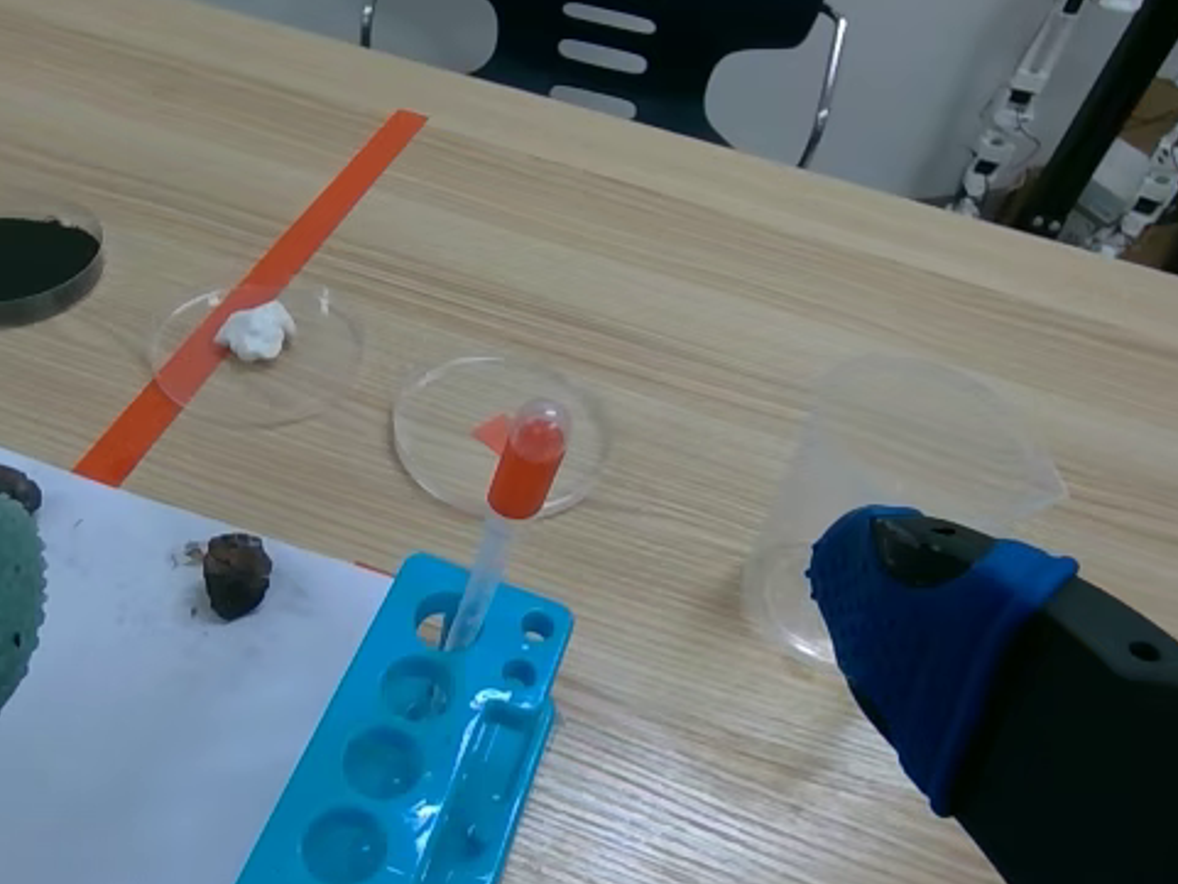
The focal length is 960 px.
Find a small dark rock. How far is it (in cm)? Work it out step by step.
Position in the image: (236, 561)
Endpoints: (232, 533), (243, 614)
Span in pixels = √((243 − 232)² + (614 − 533)²) = 82 px
True span ≈ 2.8 cm
Distance = focal length × true span ÷ span in pixels = 960 × 2.8 ÷ 82 = 32.8 cm
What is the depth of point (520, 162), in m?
0.549
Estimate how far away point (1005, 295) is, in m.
0.529
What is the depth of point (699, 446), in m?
0.421
